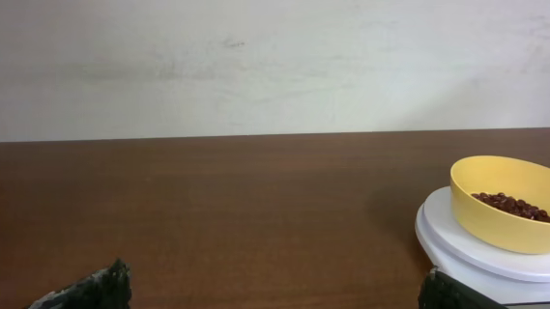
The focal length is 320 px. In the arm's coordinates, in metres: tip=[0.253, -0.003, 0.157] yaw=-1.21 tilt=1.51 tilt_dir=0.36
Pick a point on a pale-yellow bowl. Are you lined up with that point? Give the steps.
Pale-yellow bowl: at (488, 174)
Where the gripper would land if it went straight down: below the image
Error right in the image ≈ 0.232 m
Error up in the image ≈ 0.239 m
Image right, in the arm's axes = (cos(yaw), sin(yaw)) = (cos(-1.21), sin(-1.21)) = (0.353, -0.936)
Image up, in the arm's axes = (-sin(yaw), cos(yaw)) = (0.936, 0.353)
Move = error right * image right + error up * image up = 0.232 * (0.353, -0.936) + 0.239 * (0.936, 0.353) = (0.306, -0.133) m
New position = tip + move = (0.253, -0.003) + (0.306, -0.133) = (0.559, -0.136) m
Distance to move = sqrt(0.306^2 + (-0.133)^2) = 0.334 m
Lined up (within 0.02 m)? 0.334 >= 0.02, so no
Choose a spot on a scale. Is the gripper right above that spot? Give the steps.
Scale: at (535, 283)
Where the gripper would land if it went straight down: below the image
Error right in the image ≈ 0.221 m
Error up in the image ≈ 0.124 m
Image right, in the arm's axes = (cos(yaw), sin(yaw)) = (cos(-1.21), sin(-1.21)) = (0.353, -0.936)
Image up, in the arm's axes = (-sin(yaw), cos(yaw)) = (0.936, 0.353)
Move = error right * image right + error up * image up = 0.221 * (0.353, -0.936) + 0.124 * (0.936, 0.353) = (0.194, -0.163) m
New position = tip + move = (0.253, -0.003) + (0.194, -0.163) = (0.447, -0.166) m
Distance to move = sqrt(0.194^2 + (-0.163)^2) = 0.253 m
Lined up (within 0.02 m)? 0.253 >= 0.02, so no
